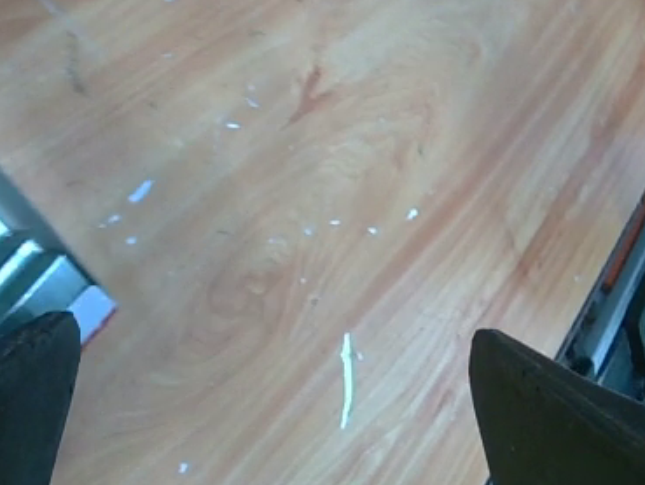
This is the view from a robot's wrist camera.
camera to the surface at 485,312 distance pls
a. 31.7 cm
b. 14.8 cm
a.
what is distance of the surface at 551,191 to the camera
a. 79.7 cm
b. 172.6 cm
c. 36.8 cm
c.
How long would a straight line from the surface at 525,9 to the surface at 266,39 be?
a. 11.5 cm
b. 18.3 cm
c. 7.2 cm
b.
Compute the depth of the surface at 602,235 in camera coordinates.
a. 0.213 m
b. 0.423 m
b.
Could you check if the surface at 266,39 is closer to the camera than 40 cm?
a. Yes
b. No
a.
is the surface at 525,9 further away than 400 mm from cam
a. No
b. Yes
a.
